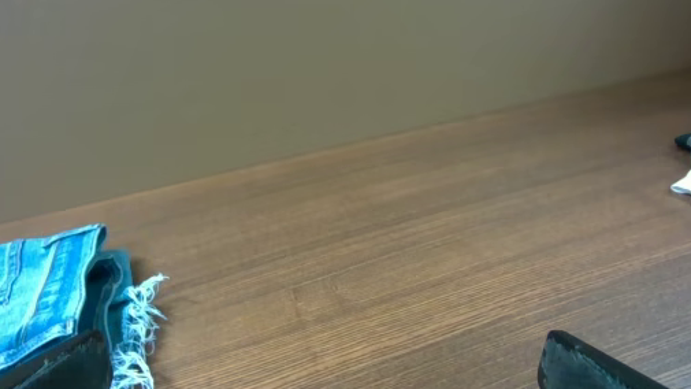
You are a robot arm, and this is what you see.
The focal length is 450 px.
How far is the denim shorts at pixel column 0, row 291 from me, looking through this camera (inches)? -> 13.2 inches
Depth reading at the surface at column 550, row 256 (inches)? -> 15.6 inches
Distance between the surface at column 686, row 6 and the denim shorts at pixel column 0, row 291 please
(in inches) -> 40.4 inches
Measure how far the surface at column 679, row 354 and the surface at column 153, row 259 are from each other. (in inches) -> 17.3 inches
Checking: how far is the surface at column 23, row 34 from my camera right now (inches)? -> 18.2 inches
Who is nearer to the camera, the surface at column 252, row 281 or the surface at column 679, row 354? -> the surface at column 679, row 354
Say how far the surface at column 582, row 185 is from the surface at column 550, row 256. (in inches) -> 5.8 inches
